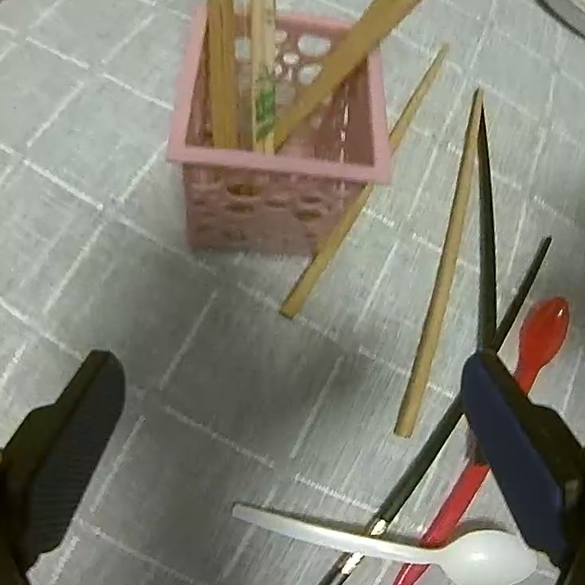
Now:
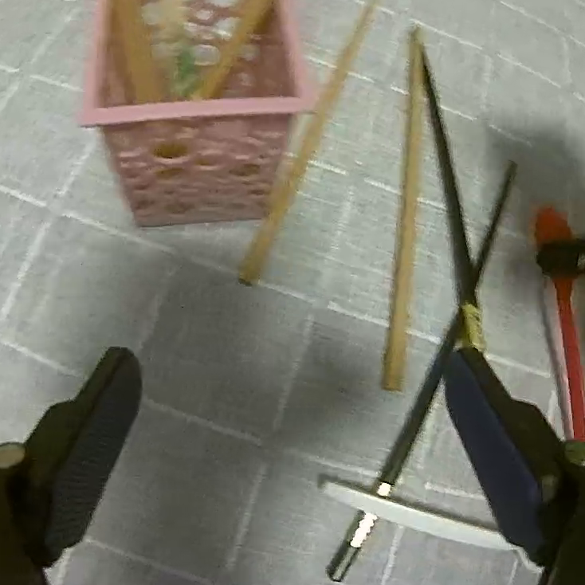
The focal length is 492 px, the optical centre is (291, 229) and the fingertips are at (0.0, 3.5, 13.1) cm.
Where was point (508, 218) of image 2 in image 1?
[536, 290]
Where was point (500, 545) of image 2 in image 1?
[482, 582]
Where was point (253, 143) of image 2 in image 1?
[322, 196]
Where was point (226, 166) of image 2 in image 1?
[291, 210]
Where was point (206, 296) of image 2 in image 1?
[245, 321]
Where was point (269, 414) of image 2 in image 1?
[288, 440]
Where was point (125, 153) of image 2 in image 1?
[199, 185]
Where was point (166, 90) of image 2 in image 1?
[245, 127]
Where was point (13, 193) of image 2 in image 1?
[72, 190]
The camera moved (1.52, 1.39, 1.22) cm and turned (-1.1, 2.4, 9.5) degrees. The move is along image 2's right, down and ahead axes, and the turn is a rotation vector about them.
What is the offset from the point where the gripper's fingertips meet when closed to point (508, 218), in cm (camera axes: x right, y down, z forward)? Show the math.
In image 1: (536, 290)
Lens distortion: too large to triangulate
Estimated depth: about 26.2 cm
Right of the camera: about 12.5 cm
Down from the camera: about -0.7 cm
From the fingertips = (right, down, depth) - fingertips = (12.5, -0.7, 26.2) - (0.0, 3.5, 13.1) = (12.5, -4.2, 13.1) cm
Would closing now pinch that exact spot? no
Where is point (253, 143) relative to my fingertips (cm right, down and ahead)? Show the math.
In image 1: (322, 196)
Lens distortion: small
Corrected for the turn = (322, 196) rotated by (1.1, -2.4, -9.5) degrees = (295, 184)
Disparity in x = 295 - 253 = 42 px
Pixels from centre = 295 - 291 = 4 px
Depth = (focal length * move right - pixels from centre * move ahead) / disparity = (492 * 1.52 - 4 * 1.22) / 42 = (747.84 - 4.88) / 42 = 742.96 / 42 = 17.7 cm
Right of the camera = (x - centre x) * depth / focal length = (253 - 291) * 17.7 / 492 = -1.4 cm
Down from the camera = (y - centre y) * depth / focal length = (143 - 229) * 17.7 / 492 = -3.1 cm
From the fingertips = (right, down, depth) - fingertips = (-1.4, -3.1, 17.7) - (0.0, 3.5, 13.1) = (-1.4, -6.6, 4.6) cm
Would closing now pinch that exact spot? no
